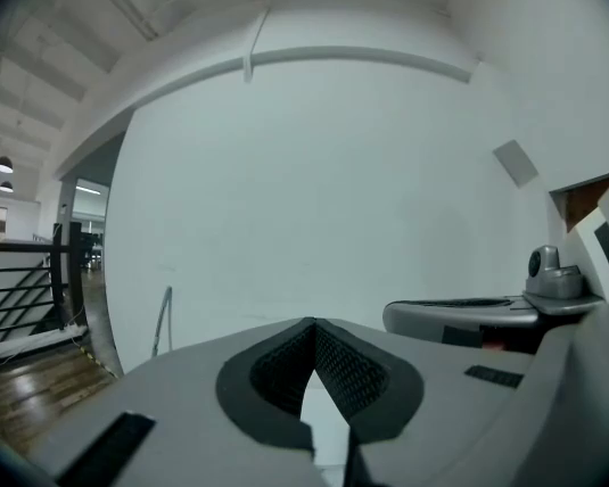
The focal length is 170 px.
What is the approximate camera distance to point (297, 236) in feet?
1.89

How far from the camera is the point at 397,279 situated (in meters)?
0.53

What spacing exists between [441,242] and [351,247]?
1.079ft

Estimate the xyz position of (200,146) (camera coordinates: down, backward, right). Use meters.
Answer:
(-0.431, -0.640, -0.470)

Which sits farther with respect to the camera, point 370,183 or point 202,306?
point 202,306

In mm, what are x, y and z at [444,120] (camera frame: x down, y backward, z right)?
(-522, -496, 594)

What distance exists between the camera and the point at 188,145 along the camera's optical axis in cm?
65.2

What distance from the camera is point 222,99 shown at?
63.6cm

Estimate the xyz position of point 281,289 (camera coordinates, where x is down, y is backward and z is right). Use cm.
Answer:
(15.9, -58.0, -7.9)

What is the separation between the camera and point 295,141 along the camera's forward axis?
583 millimetres

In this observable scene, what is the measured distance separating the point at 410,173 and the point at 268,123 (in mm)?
586

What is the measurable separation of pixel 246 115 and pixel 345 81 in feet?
1.52

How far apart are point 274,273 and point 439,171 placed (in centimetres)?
71.7

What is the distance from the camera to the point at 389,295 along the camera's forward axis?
1.732 ft

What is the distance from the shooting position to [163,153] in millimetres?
676

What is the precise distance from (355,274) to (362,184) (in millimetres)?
307

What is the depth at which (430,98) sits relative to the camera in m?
0.50

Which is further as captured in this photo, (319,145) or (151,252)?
(151,252)

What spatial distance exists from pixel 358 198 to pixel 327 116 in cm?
35.7

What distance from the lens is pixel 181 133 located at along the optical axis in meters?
0.66

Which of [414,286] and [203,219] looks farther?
[203,219]
